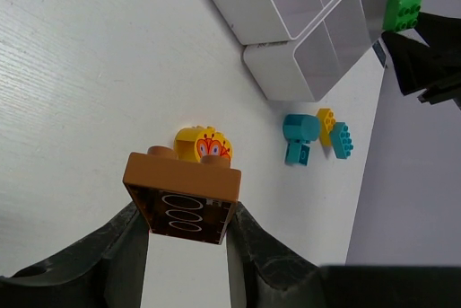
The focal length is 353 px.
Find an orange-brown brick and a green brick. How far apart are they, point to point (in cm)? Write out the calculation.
Orange-brown brick: pixel (182, 197), depth: about 10.0 cm
Green brick: pixel (403, 6), depth: about 39.2 cm
Gap across the image: about 30.2 cm
Depth gap = 39.2 - 10.0 = 29.2 cm
Total distance = sqrt(gap across the image^2 + depth gap^2) = sqrt(30.2^2 + 29.2^2) = 42.0 cm
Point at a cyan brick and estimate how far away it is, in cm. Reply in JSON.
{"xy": [301, 138], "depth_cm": 52.2}
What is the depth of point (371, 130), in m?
0.840
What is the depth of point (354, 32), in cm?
44.5
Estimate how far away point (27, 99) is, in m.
0.260
